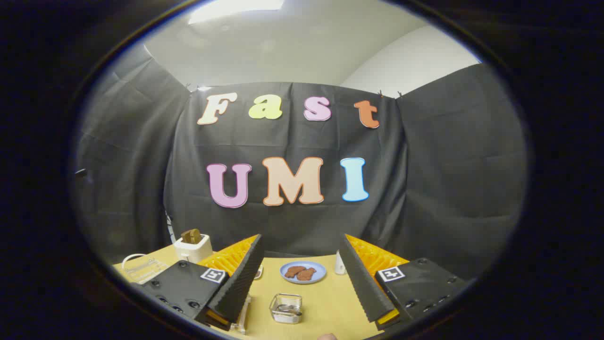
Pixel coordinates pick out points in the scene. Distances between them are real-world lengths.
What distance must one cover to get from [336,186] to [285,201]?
0.998ft

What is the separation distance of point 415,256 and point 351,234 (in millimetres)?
487

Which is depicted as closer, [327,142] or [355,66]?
[327,142]

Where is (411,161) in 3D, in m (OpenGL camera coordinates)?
(0.711, 0.113, -0.859)

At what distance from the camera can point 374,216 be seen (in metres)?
0.834

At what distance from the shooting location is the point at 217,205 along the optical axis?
806 mm

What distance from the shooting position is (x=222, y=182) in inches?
32.76

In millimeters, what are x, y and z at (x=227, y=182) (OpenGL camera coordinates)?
(-462, -45, -835)

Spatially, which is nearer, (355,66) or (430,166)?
(430,166)

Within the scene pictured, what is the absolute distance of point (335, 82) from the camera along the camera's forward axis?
2102mm

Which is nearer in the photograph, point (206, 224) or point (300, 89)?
point (206, 224)

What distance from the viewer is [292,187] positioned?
0.850m

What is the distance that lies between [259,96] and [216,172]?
0.687 meters

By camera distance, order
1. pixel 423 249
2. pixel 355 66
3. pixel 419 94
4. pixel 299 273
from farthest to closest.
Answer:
pixel 355 66, pixel 419 94, pixel 423 249, pixel 299 273

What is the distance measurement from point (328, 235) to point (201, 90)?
64.99 inches

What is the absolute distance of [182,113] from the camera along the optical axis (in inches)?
33.88

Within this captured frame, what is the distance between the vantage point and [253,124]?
2.967 ft

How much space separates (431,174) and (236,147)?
1.204m

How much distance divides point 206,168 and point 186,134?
395mm

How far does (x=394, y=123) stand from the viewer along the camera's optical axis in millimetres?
936

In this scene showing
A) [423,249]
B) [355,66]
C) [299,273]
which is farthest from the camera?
[355,66]

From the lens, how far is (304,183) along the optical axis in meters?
0.859

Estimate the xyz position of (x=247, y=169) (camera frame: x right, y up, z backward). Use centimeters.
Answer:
(-33.4, 4.4, -85.2)
